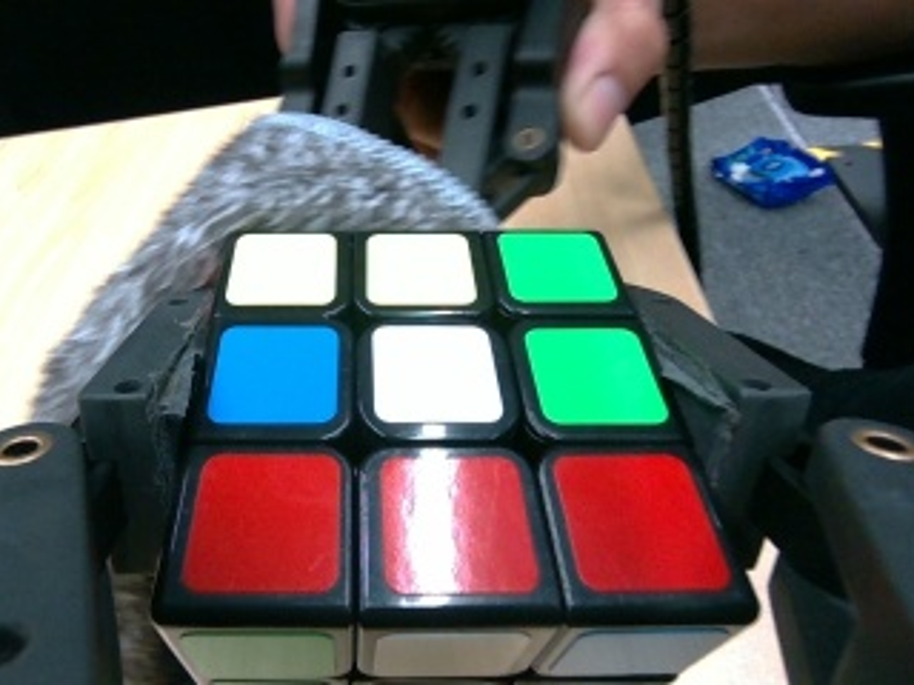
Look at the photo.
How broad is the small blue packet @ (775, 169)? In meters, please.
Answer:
0.187 m
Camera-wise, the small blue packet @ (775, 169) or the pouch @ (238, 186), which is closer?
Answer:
the pouch
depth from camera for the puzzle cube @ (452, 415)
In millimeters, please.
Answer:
79 mm
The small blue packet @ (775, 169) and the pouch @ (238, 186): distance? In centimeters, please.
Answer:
148.0 cm
